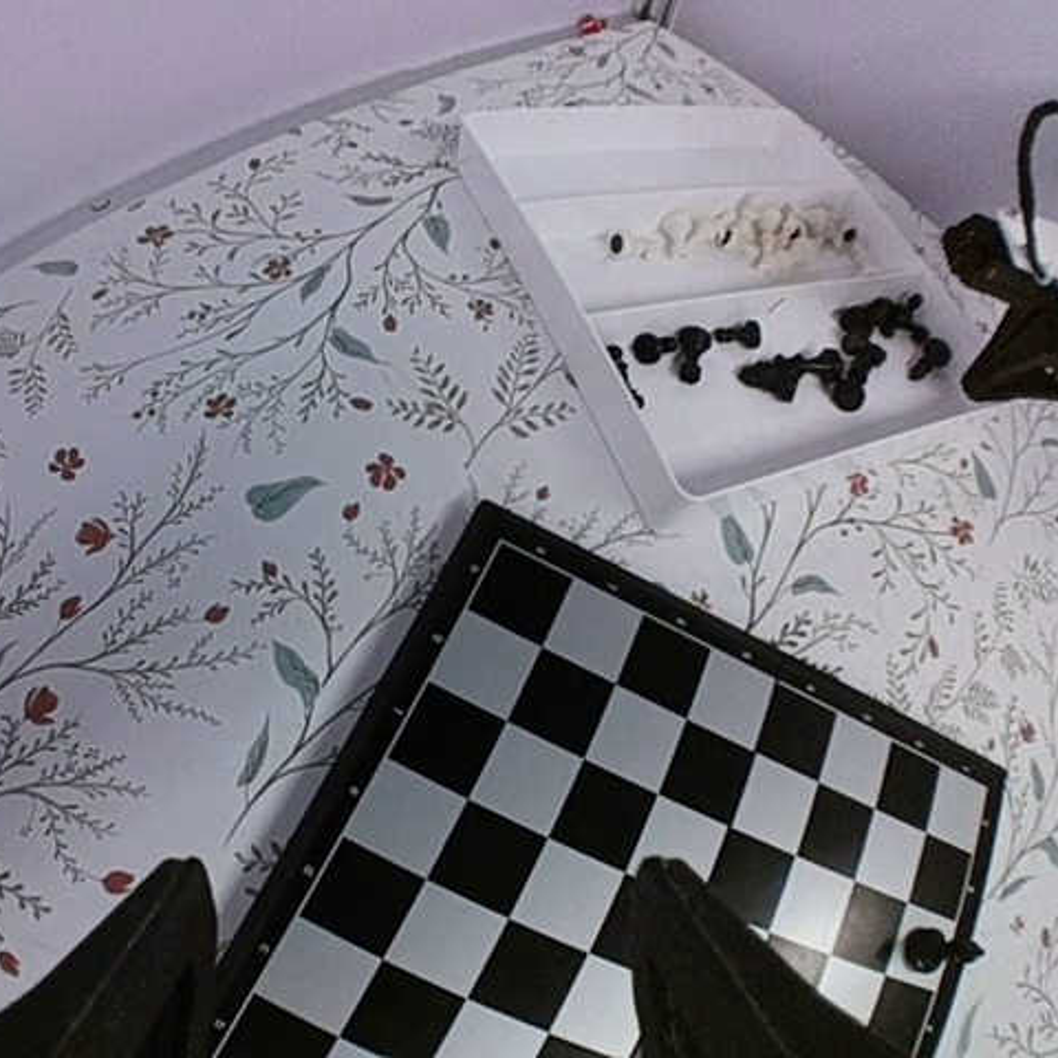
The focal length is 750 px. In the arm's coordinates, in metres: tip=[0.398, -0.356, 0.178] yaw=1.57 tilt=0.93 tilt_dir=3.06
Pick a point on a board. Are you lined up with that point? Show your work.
Board: at (567, 726)
Where the gripper would land if it went straight down: (374, 887)
Gap right in the image: about 0.069 m
Gap up in the image: about 0.057 m
Image right, in the arm's axes = (cos(yaw), sin(yaw)) = (cos(1.57), sin(1.57)) = (0.001, 1.000)
Image up, in the arm's axes = (-sin(yaw), cos(yaw)) = (-1.000, 0.001)
Move = gap right * image right + gap up * image up = 0.069 * (0.001, 1.000) + 0.057 * (-1.000, 0.001) = (-0.057, 0.069) m
Goal = tip + move = (0.398, -0.356) + (-0.057, 0.069) = (0.341, -0.287) m
Distance to move = sqrt((-0.057)^2 + 0.069^2) = 0.089 m
Lined up (within 0.02 m)? 0.089 >= 0.02, so no
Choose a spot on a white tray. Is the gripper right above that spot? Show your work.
White tray: at (556, 177)
Where the gripper would land if it went straight down: (374, 887)
Gap right in the image: about 0.100 m
Gap up in the image: about 0.383 m
Image right, in the arm's axes = (cos(yaw), sin(yaw)) = (cos(1.57), sin(1.57)) = (0.001, 1.000)
Image up, in the arm's axes = (-sin(yaw), cos(yaw)) = (-1.000, 0.001)
Move = gap right * image right + gap up * image up = 0.100 * (0.001, 1.000) + 0.383 * (-1.000, 0.001) = (-0.383, 0.100) m
Goal = tip + move = (0.398, -0.356) + (-0.383, 0.100) = (0.015, -0.256) m
Distance to move = sqrt((-0.383)^2 + 0.100^2) = 0.396 m
Lined up (within 0.02 m)? 0.396 >= 0.02, so no
